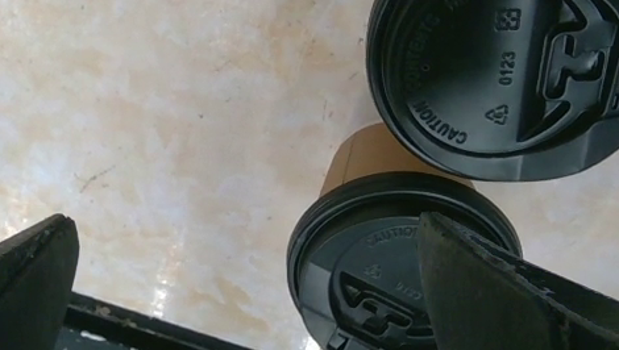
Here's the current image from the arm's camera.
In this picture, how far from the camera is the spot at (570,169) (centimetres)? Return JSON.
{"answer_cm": 18.5}

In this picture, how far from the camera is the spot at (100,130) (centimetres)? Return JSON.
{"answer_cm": 31.1}

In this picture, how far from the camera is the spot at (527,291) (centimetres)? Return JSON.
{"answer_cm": 9.7}

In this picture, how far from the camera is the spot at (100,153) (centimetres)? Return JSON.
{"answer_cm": 31.8}

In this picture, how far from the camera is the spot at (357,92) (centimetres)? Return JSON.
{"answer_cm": 28.7}

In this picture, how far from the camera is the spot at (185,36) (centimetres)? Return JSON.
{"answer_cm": 27.9}

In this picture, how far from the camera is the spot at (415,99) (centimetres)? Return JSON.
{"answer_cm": 18.2}

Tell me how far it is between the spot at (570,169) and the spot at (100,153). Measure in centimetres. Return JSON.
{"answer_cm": 24.2}

